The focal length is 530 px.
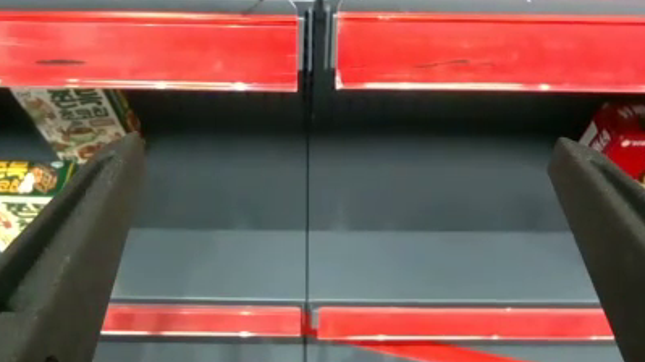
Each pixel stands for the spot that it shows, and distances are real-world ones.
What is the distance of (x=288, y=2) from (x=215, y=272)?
1.416ft

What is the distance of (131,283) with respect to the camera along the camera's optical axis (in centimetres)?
62.5

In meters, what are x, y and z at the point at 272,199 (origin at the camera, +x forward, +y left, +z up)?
(0.695, 0.068, -0.024)

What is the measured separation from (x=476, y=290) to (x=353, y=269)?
15.0 cm

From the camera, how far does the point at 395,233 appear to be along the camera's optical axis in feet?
2.234

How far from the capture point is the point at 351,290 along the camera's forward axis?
638 millimetres

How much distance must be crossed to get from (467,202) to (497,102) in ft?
0.572

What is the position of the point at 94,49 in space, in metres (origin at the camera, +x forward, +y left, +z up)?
(0.274, 0.121, 0.070)

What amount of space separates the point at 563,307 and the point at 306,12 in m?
0.521

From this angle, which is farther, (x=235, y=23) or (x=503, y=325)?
(x=503, y=325)

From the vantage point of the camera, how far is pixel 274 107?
0.776 meters

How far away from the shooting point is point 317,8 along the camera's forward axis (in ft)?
0.912

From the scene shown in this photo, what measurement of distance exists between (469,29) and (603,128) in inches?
18.18

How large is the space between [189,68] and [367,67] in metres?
0.097

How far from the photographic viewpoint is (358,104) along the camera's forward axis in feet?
2.564

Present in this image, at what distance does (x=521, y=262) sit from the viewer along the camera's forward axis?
668mm

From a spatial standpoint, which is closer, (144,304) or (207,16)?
(207,16)

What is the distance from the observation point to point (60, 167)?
511mm

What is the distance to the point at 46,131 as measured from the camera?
63.6 cm

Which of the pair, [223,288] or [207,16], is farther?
[223,288]

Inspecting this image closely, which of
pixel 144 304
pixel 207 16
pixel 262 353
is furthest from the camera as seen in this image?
pixel 262 353

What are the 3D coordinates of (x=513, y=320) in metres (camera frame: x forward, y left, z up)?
(0.641, -0.227, -0.167)

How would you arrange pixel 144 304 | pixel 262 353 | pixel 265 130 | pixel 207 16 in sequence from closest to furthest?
pixel 207 16 < pixel 144 304 < pixel 265 130 < pixel 262 353
